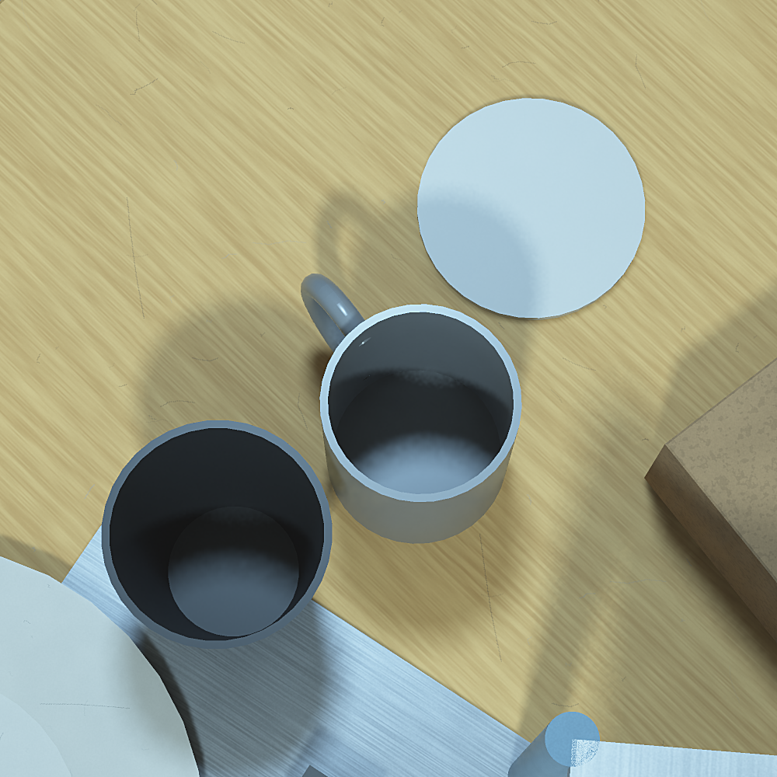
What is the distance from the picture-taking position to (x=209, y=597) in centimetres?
100.8

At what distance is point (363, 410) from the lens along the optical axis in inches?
40.42

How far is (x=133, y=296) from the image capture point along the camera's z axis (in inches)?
40.97

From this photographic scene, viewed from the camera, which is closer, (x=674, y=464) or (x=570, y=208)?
(x=674, y=464)

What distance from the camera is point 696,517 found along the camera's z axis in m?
0.987

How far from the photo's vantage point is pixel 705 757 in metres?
0.767

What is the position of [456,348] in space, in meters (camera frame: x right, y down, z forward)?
(0.027, -0.016, 0.974)

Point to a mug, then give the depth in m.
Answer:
(413, 414), 1.026 m

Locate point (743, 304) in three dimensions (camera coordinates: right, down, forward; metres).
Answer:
(0.150, -0.036, 1.041)

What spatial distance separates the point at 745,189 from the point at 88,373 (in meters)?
0.289

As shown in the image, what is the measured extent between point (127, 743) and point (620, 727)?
200 millimetres

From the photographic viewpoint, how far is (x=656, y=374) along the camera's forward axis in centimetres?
103.4

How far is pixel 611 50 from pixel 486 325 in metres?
0.134

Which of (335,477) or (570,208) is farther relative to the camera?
(570,208)

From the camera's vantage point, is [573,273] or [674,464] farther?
[573,273]

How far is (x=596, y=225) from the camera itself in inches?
41.07

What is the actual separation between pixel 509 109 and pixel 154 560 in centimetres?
24.7

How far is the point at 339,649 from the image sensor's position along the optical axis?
1.008 m
